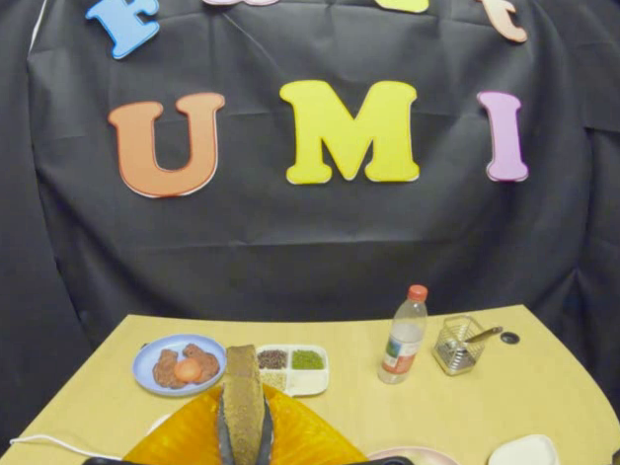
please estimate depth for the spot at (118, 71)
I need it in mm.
684

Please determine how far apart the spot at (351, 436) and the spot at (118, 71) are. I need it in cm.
114.9

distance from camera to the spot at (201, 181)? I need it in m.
0.793

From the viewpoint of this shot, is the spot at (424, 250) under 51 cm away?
no

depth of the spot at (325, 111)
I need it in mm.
778

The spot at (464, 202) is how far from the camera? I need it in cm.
85.3

